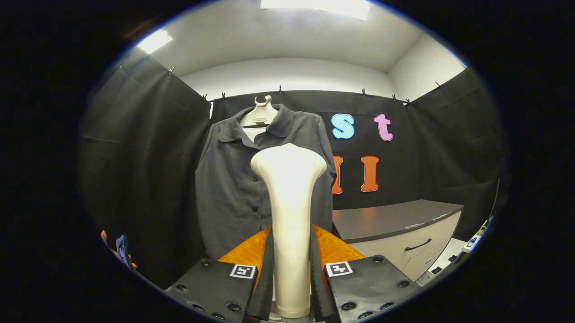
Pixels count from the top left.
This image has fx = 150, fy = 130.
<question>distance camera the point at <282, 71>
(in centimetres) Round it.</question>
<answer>The distance from the camera to the point at <282, 71> comes out to 182 cm.</answer>
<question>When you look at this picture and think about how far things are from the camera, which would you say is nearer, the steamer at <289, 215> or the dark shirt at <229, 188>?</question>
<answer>In the comparison between the steamer at <289, 215> and the dark shirt at <229, 188>, the closer to the camera is the steamer.</answer>
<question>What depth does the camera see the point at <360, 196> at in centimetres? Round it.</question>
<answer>The distance between the lens and the point at <360, 196> is 109 cm.</answer>
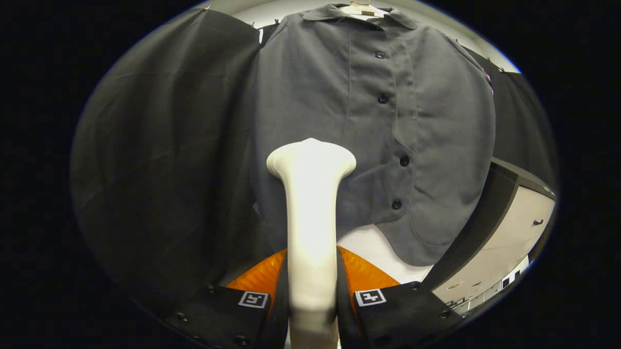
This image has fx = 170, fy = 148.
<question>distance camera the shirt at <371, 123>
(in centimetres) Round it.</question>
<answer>The distance from the camera to the shirt at <371, 123> comes out to 21 cm.</answer>
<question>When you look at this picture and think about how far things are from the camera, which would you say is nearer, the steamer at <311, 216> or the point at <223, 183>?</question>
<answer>In the comparison between the steamer at <311, 216> and the point at <223, 183>, the closer to the camera is the steamer at <311, 216>.</answer>
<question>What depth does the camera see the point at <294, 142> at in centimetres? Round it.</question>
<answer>The distance between the lens and the point at <294, 142> is 23 cm.</answer>
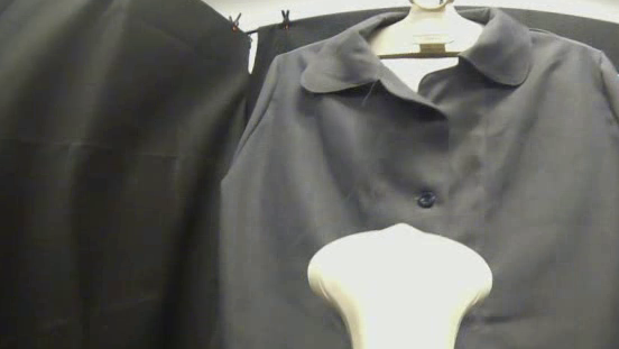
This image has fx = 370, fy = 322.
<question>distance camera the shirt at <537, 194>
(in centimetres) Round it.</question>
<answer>The distance from the camera to the shirt at <537, 194> comes out to 27 cm.</answer>
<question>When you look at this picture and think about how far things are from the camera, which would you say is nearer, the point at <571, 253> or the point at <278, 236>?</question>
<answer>In the comparison between the point at <571, 253> and the point at <278, 236>, the closer to the camera is the point at <571, 253>.</answer>
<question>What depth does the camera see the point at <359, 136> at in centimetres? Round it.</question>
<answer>The distance between the lens and the point at <359, 136> is 35 cm.</answer>
